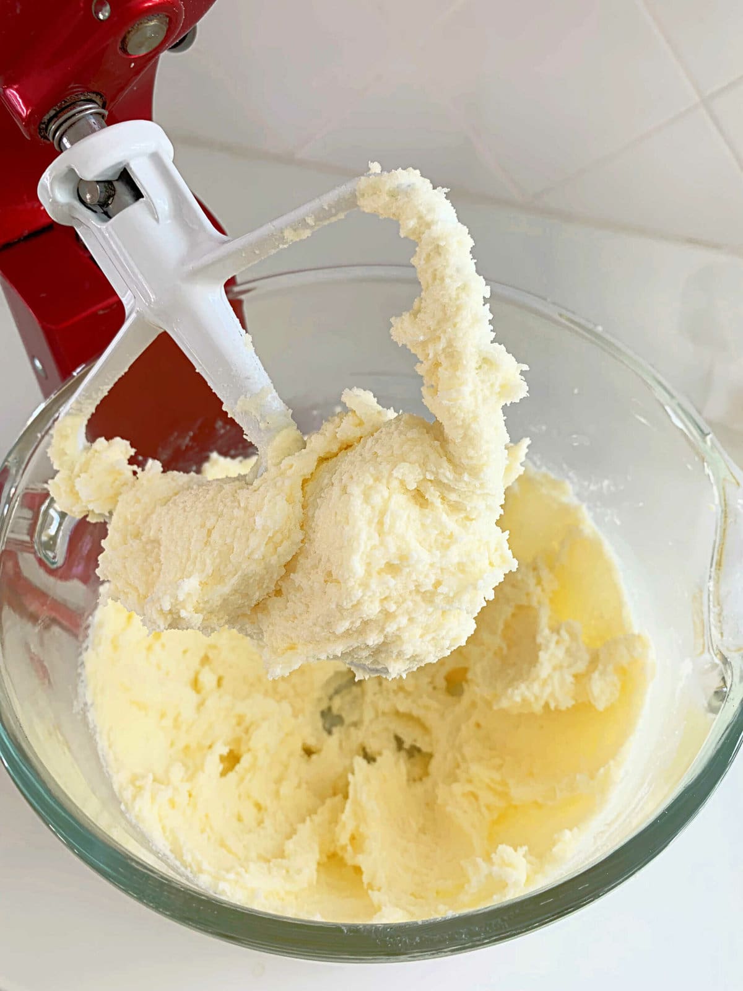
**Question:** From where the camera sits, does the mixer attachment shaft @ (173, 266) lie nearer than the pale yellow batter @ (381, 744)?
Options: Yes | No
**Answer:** Yes

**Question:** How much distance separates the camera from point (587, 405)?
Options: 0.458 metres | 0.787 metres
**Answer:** 0.458 metres

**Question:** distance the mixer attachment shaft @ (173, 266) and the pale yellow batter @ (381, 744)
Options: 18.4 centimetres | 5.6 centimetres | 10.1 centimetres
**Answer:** 18.4 centimetres

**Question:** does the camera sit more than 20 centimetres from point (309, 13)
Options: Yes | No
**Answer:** Yes

